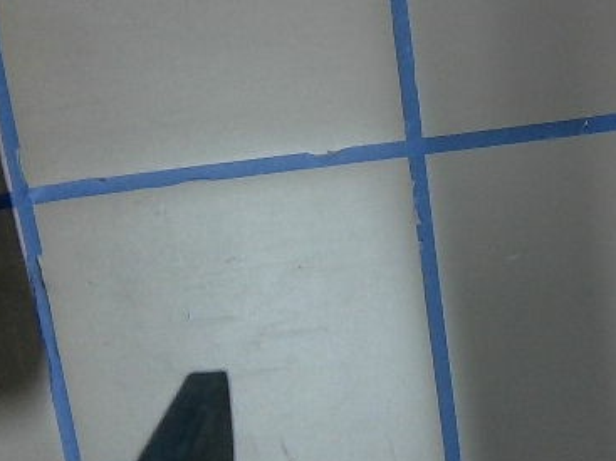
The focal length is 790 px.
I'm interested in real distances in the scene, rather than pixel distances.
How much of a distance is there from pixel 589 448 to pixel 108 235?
0.32 metres

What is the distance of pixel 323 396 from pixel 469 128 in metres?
0.19

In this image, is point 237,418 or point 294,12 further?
point 237,418

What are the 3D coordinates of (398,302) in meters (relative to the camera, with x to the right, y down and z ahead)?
(0.055, 0.044, 0.476)

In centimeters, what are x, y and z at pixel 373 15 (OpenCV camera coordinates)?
(3.7, -12.3, 44.5)

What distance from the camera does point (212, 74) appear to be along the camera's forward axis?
18.29 inches

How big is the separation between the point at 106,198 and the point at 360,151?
15.5cm

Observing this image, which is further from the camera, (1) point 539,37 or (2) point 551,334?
(2) point 551,334

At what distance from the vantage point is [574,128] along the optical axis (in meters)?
0.44

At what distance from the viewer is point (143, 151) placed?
47.9 centimetres

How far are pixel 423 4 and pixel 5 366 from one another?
33.9 centimetres

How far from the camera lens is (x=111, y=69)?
47.2cm

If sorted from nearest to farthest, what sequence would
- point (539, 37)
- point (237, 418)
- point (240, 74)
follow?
point (539, 37) → point (240, 74) → point (237, 418)

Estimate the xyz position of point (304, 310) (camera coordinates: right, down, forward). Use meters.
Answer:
(-0.002, 0.049, 0.485)

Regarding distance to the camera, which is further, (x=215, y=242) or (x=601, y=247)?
(x=215, y=242)

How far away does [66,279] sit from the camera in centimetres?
50.1

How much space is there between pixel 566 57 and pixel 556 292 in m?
0.14

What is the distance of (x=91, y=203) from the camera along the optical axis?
0.49 m

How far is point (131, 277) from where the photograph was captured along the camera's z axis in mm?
496

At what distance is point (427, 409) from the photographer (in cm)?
48.6

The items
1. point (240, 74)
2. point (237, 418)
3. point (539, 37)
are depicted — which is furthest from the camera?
point (237, 418)

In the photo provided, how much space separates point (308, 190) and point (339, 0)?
0.11m

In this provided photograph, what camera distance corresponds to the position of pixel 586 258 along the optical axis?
45.5 cm
